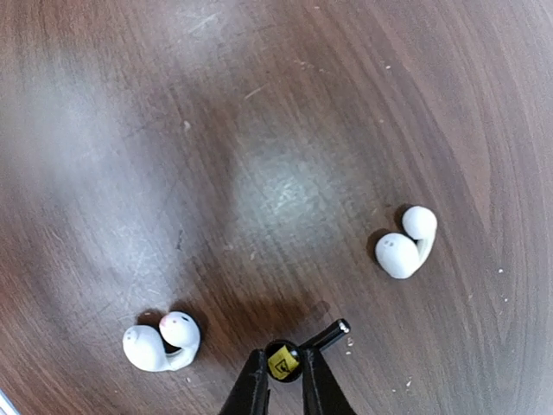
* **the surface at (201, 303) depth estimate:** 9.9 cm
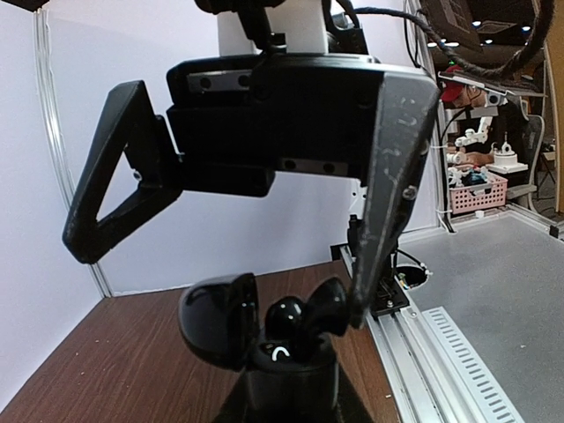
* **the surface at (394, 294) depth estimate:** 49.7 cm
